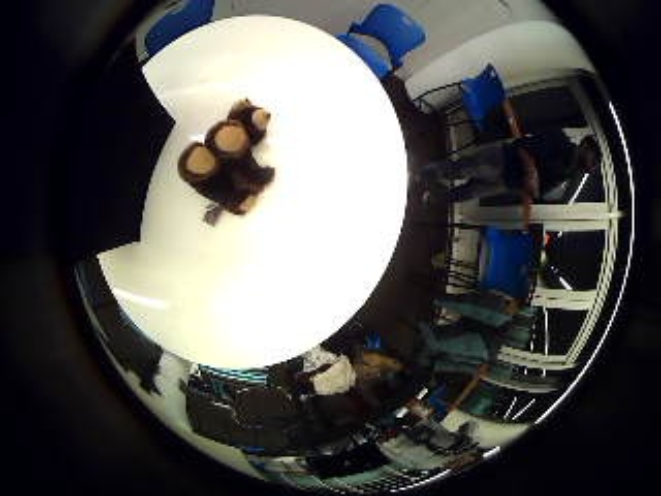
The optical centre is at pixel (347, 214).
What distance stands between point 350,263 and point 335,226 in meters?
0.100

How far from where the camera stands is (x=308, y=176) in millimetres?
317

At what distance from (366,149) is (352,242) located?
24.0 centimetres

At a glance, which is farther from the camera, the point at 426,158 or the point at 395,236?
the point at 426,158

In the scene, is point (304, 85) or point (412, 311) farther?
point (412, 311)

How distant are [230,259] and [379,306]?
146.6 centimetres

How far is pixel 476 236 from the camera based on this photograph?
1811 mm

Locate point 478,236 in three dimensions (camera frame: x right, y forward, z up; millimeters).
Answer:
(1834, 1789, -358)

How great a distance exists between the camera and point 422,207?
1.658m

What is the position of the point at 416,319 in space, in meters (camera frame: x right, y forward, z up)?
(0.861, 1.655, -1.404)

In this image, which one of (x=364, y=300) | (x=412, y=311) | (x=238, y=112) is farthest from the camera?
(x=412, y=311)

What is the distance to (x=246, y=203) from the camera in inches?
9.43

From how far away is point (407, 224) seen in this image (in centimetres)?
153.0

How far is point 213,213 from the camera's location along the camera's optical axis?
219 millimetres

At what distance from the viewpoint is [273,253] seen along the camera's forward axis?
284 millimetres

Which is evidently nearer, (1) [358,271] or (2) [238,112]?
(2) [238,112]

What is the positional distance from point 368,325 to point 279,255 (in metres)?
1.449

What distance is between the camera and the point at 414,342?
1.600 m

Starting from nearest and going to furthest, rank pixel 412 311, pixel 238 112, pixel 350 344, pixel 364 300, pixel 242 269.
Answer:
pixel 238 112
pixel 242 269
pixel 364 300
pixel 350 344
pixel 412 311

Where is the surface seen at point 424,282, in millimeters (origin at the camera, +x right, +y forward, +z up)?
(787, 1450, -746)

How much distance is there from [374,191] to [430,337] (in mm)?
1200

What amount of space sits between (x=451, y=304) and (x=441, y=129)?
2307mm

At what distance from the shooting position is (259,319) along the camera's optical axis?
10.26 inches
